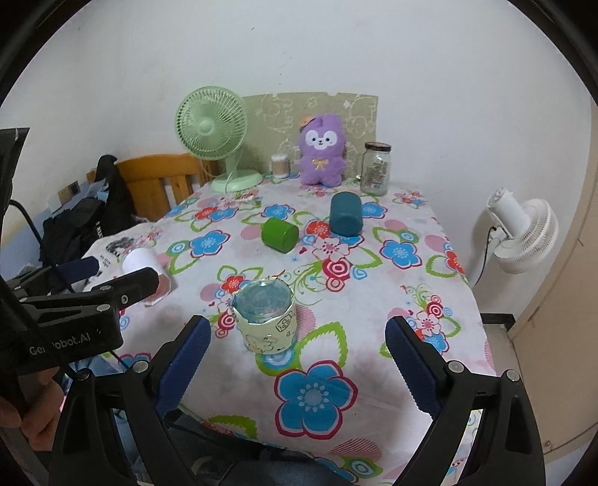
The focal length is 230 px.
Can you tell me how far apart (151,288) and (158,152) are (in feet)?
3.125

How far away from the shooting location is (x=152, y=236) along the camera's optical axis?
0.477 meters

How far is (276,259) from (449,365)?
340 millimetres

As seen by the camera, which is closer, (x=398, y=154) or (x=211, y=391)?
(x=211, y=391)

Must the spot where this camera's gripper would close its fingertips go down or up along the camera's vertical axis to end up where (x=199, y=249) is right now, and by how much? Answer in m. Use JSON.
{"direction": "up", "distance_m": 0.048}

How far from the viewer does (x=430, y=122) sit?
549mm

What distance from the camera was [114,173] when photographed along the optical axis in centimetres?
76.2

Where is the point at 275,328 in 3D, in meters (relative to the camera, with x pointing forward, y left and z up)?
(0.218, 0.022, -0.072)

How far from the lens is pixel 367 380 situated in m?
0.216

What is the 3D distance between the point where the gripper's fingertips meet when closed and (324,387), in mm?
136

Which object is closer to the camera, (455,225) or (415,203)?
(415,203)

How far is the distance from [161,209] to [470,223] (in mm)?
1336

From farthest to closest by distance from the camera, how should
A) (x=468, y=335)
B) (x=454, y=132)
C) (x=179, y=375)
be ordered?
(x=454, y=132), (x=468, y=335), (x=179, y=375)

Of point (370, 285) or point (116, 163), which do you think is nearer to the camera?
point (370, 285)

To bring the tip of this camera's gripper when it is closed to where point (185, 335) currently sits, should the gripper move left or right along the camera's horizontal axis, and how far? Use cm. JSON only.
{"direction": "left", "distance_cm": 5.1}

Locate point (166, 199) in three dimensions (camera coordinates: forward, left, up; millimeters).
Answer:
(925, 610, 259)

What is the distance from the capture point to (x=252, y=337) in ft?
0.732

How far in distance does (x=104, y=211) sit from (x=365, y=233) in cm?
106.1

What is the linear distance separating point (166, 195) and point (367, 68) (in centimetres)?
96.1

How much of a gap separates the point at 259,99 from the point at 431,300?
740 mm

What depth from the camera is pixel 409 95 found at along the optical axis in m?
0.518

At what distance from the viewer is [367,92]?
0.549m

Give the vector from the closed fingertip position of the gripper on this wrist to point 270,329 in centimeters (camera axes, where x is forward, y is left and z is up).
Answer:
(8.7, 2.7, -3.7)

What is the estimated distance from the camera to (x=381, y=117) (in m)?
0.585

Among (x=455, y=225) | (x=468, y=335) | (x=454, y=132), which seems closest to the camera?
(x=468, y=335)

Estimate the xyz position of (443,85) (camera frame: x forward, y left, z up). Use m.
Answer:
(0.460, -0.455, 0.532)

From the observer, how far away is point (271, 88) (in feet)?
1.949
